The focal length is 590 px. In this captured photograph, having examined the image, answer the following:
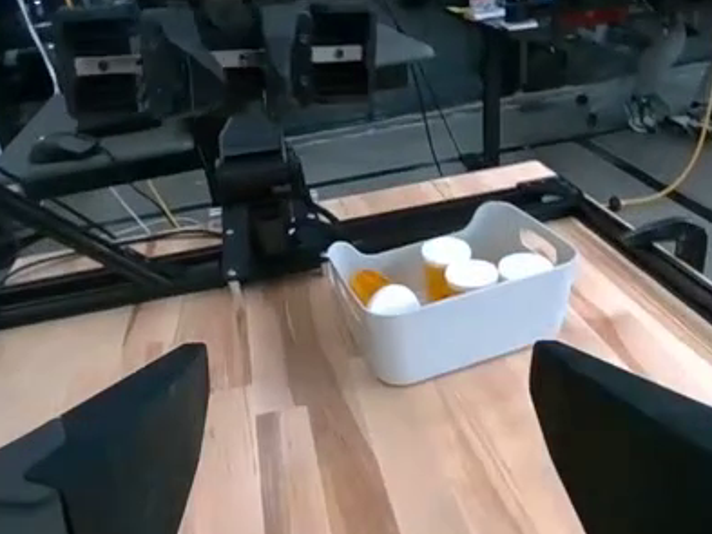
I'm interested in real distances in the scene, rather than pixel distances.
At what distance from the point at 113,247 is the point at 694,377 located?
56.5 cm

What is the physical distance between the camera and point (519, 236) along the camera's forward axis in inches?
22.45

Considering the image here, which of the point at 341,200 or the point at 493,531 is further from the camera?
the point at 341,200

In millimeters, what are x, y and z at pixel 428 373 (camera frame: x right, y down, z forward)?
(60, 89, 495)

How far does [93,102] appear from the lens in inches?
12.38

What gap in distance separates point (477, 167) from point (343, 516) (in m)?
2.71

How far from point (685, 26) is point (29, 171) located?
2.99m

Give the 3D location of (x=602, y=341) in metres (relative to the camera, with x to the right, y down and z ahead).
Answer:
(0.213, 0.064, 0.520)

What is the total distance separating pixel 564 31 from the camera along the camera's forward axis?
220.8 centimetres

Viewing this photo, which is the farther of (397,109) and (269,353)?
(397,109)

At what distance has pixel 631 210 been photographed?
245.2 centimetres

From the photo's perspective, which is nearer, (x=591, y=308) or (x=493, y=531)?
(x=493, y=531)

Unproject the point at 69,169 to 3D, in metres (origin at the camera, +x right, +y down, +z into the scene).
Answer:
(-0.460, -0.157, 0.913)

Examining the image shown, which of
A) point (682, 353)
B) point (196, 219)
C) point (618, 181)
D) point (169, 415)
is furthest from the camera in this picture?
point (618, 181)

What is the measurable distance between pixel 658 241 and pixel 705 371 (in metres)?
0.18

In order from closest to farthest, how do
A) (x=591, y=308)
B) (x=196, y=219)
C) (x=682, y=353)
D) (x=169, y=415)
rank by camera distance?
(x=169, y=415) < (x=682, y=353) < (x=591, y=308) < (x=196, y=219)

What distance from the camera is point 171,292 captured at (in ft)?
2.15

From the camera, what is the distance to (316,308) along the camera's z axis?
2.001 feet

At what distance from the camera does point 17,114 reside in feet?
10.79

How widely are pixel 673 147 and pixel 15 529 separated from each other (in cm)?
339.3

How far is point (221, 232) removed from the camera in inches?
30.12

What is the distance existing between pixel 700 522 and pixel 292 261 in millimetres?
609

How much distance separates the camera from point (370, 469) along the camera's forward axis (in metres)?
0.43
